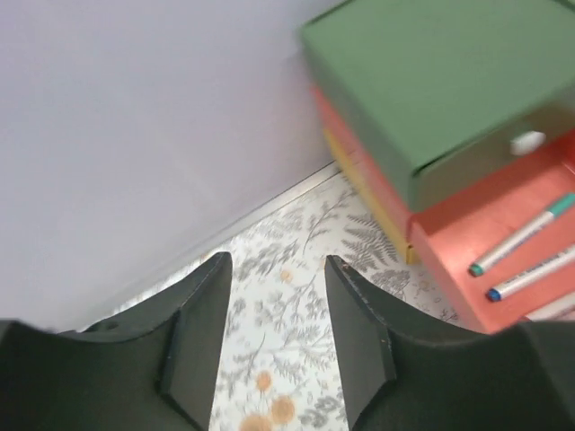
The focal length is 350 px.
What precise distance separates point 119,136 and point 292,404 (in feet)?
1.144

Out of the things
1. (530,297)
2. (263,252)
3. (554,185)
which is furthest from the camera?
(263,252)

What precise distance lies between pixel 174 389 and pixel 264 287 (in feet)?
1.336

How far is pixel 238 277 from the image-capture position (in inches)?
19.46

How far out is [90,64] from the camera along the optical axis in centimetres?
28.6

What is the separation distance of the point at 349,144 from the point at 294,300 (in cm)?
20.9

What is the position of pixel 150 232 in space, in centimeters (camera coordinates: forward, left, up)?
(48.3, 17.8, -1.8)

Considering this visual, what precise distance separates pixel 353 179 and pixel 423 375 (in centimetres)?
42.5

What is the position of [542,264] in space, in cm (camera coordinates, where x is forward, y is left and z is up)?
(32.4, -24.4, -4.3)

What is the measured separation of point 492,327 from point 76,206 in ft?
1.457

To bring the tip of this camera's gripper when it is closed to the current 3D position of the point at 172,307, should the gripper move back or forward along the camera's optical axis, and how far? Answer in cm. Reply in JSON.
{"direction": "back", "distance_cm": 6.2}

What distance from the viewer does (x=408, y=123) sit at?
261 mm

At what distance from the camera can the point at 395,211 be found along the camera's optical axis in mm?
340

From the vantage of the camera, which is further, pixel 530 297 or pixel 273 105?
pixel 273 105

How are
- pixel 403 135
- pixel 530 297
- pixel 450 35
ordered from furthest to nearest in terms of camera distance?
pixel 530 297 → pixel 450 35 → pixel 403 135

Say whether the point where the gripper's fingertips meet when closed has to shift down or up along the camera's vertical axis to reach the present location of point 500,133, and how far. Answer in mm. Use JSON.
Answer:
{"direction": "up", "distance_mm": 79}

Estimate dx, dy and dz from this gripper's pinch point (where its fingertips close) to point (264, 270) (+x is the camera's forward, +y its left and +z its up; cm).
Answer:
(33.8, 2.0, -5.4)

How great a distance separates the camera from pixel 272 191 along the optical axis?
1.775 feet

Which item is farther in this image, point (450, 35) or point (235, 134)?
point (235, 134)

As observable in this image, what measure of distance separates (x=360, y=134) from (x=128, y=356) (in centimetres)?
30.0

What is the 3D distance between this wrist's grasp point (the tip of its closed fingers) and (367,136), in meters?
0.193

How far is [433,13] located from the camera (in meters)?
0.302

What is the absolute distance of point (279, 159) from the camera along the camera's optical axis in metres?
0.494

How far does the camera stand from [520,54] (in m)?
0.260

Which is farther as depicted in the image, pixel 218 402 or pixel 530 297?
pixel 218 402

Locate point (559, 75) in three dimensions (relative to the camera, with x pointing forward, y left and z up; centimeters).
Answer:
(24.4, -19.5, 10.0)

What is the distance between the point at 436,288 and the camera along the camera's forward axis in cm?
41.4
